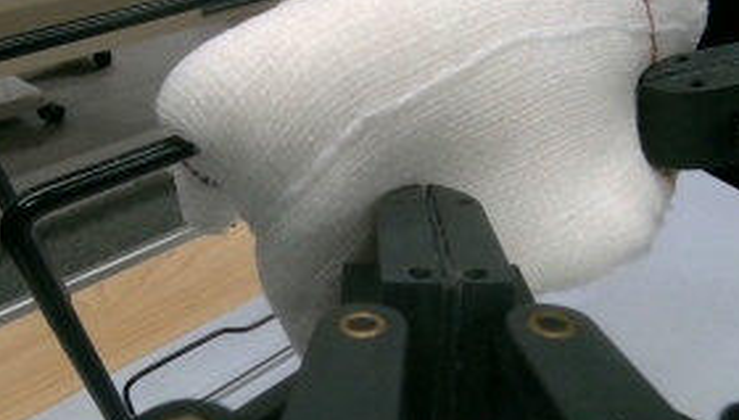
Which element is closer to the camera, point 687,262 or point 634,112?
point 634,112

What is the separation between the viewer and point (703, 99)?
5.07 inches

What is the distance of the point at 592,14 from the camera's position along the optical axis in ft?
0.437

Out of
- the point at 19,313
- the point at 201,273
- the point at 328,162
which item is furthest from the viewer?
the point at 19,313

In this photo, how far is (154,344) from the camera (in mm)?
384

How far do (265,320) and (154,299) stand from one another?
0.092 meters

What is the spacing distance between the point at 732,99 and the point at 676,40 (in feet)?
0.120

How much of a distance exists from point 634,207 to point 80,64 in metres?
2.047

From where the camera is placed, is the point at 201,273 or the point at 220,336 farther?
the point at 201,273

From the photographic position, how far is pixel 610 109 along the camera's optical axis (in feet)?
0.441

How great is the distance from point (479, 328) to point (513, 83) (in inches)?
2.26

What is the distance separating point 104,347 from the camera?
1.264 ft

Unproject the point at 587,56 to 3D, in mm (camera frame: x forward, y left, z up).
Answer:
(131, -50, 35)

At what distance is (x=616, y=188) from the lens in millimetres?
131

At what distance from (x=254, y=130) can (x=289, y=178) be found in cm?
1.0

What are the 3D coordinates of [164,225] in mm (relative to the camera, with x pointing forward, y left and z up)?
(1360, 487, -37)

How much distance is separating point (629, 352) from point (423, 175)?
334mm

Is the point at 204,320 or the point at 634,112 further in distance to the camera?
the point at 204,320

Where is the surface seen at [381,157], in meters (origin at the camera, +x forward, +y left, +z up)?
(0.103, -0.002, 0.010)

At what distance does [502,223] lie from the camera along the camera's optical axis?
116 mm

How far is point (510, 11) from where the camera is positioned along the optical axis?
11.4 cm

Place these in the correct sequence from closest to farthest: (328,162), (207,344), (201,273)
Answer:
(328,162), (207,344), (201,273)

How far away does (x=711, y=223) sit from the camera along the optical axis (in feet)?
1.585
